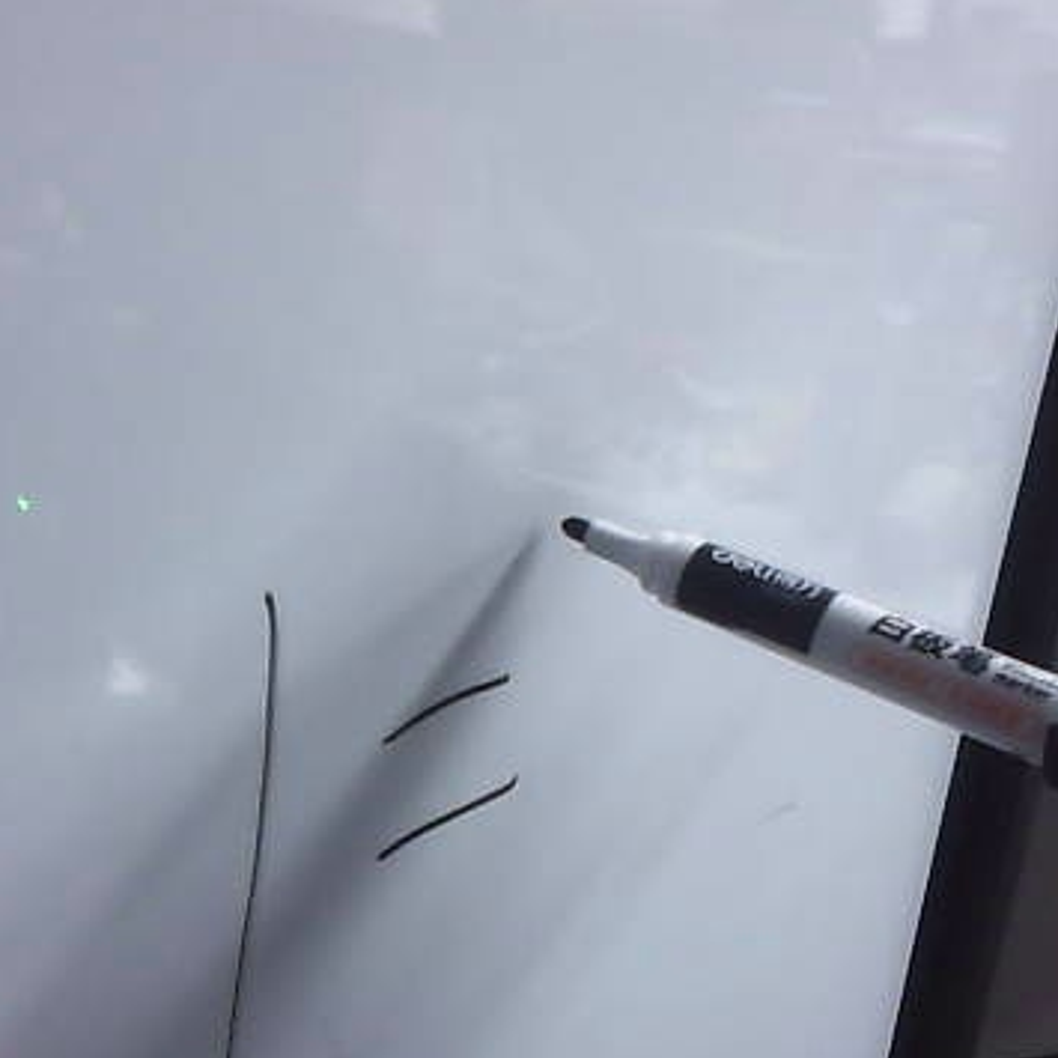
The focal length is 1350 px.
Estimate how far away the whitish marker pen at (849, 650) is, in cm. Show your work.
Physical size ≈ 1.4 cm
Opposite edges: (838, 679), (867, 604)
Size in the image = √((867 - 838)² + (679 - 604)²) = 80 px
Depth = focal length × physical size / size in the image = 1350 × 1.4 / 80 = 23.6 cm
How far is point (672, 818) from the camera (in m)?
0.349
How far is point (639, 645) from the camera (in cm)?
31.4
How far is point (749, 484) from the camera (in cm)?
32.3
